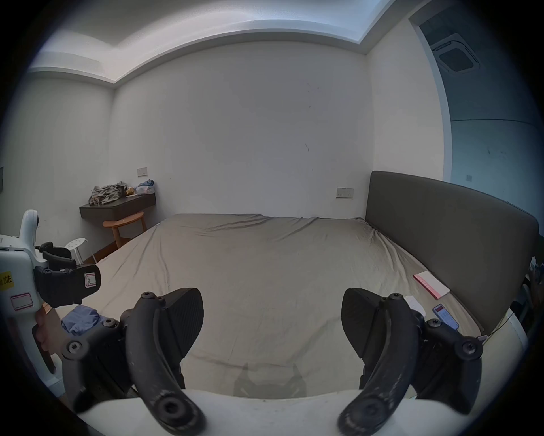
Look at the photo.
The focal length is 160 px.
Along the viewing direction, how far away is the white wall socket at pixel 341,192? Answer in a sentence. It's 143.9 centimetres away.
